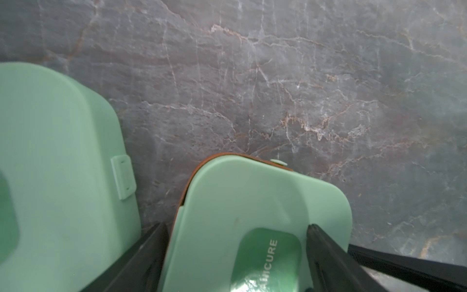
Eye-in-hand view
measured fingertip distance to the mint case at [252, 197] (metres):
0.025
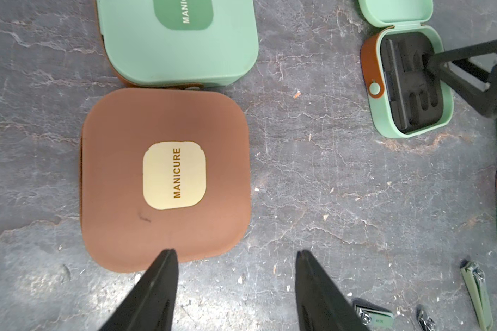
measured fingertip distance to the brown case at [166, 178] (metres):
0.074
